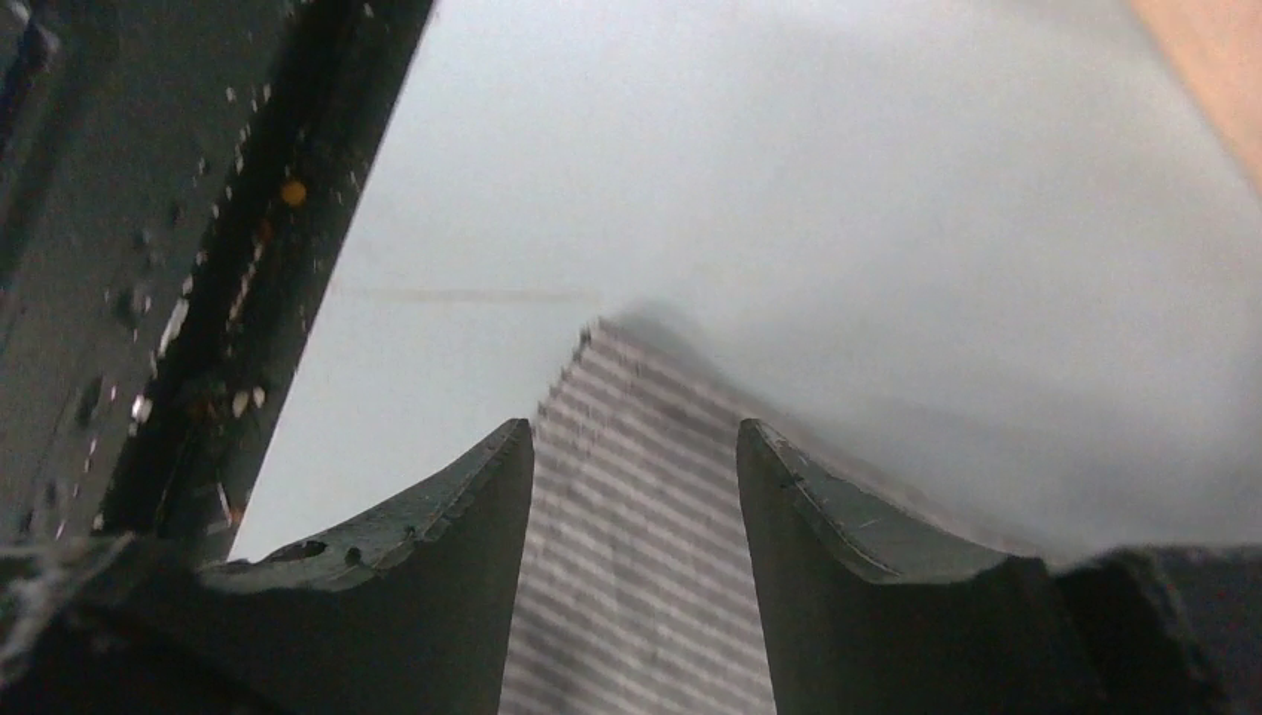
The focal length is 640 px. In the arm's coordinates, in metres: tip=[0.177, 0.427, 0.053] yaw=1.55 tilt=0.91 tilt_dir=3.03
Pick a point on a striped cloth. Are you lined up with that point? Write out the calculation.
Striped cloth: at (637, 629)
Spot straight below the gripper: (620, 421)
Error right in the picture ≈ 0.005 m
Error up in the picture ≈ -0.062 m
Picture right, in the arm's axes = (cos(yaw), sin(yaw)) = (cos(1.55), sin(1.55)) = (0.021, 1.000)
Picture up, in the arm's axes = (-sin(yaw), cos(yaw)) = (-1.000, 0.021)
Move = error right · picture right + error up · picture up = 0.005 · (0.021, 1.000) + (-0.062) · (-1.000, 0.021) = (0.062, 0.004) m
Target = tip + move = (0.177, 0.427) + (0.062, 0.004) = (0.239, 0.431) m
Length of the move = √(0.062² + 0.004²) = 0.062 m
Lined up (within 0.02 m)? 0.062 ≥ 0.02, so no
